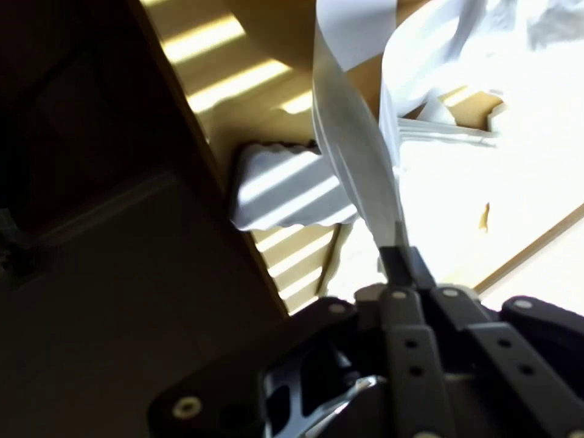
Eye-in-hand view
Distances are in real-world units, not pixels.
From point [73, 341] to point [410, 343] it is 35.6 inches.
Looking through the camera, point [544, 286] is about 23.7 inches away.
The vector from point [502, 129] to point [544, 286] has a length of 11.9 inches.
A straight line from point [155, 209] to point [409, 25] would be 32.3 inches long.
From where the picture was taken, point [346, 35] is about 11.3 inches away.
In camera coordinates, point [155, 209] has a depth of 40.3 inches.
